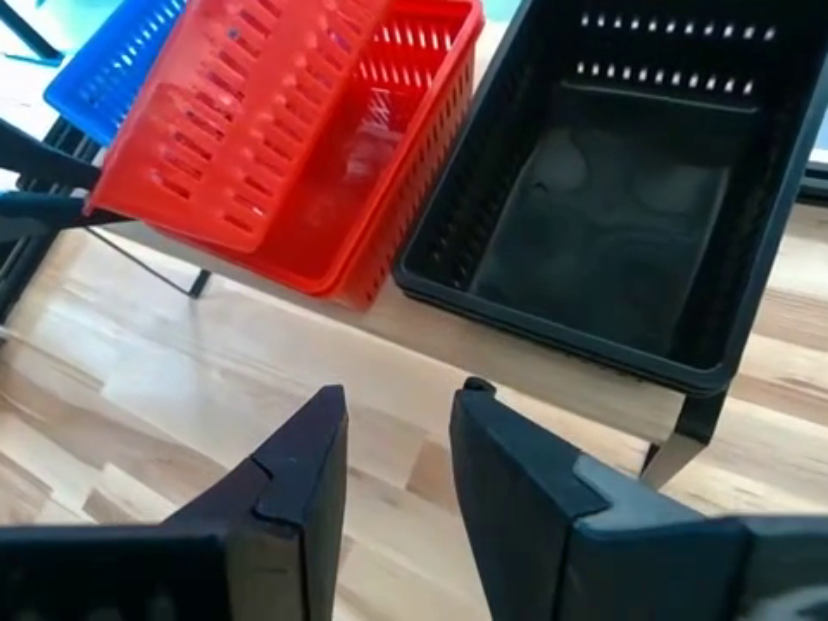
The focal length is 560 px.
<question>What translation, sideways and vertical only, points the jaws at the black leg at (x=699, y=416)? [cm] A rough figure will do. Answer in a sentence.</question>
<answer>Along its own axes, the gripper should go toward the black leg at (x=699, y=416) by 11 cm right and 4 cm down.</answer>
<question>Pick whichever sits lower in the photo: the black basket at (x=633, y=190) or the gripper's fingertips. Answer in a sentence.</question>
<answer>The gripper's fingertips are lower in the photo.</answer>
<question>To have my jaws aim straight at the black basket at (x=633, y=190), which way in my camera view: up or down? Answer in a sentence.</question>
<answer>To be aimed dead at the black basket at (x=633, y=190), I should move in my camera view up.</answer>
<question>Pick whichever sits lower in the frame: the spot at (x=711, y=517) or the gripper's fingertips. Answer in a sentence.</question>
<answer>The spot at (x=711, y=517) is lower in the frame.</answer>
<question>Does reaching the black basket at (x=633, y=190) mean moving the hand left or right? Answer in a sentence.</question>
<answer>To center on the black basket at (x=633, y=190), the arm must translate right.</answer>
